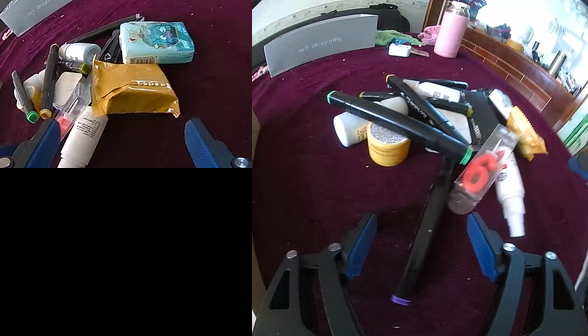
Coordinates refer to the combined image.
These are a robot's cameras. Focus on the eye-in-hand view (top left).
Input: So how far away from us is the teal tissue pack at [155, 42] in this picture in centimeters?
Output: The camera is separated from the teal tissue pack at [155, 42] by 20.5 centimetres.
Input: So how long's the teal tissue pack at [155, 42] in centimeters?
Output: Along its longest axis, the teal tissue pack at [155, 42] measures 7.8 centimetres.
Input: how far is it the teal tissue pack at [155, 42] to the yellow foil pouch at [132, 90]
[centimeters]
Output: The real-world distance between the teal tissue pack at [155, 42] and the yellow foil pouch at [132, 90] is approximately 6.6 centimetres.
